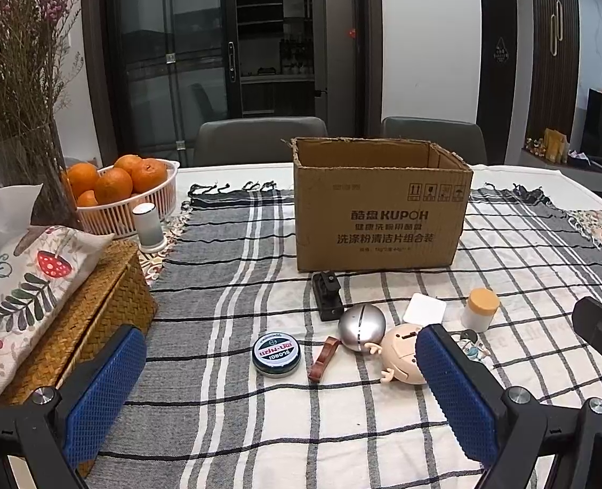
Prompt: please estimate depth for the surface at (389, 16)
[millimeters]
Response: 1281 millimeters

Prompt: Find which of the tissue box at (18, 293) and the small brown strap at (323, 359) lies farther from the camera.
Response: The small brown strap

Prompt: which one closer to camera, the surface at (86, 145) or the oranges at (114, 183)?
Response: The oranges at (114, 183)

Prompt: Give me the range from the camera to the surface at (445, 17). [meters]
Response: 1.275 meters

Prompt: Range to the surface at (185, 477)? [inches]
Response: 8.2 inches

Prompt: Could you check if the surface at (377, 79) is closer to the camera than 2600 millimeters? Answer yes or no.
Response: Yes

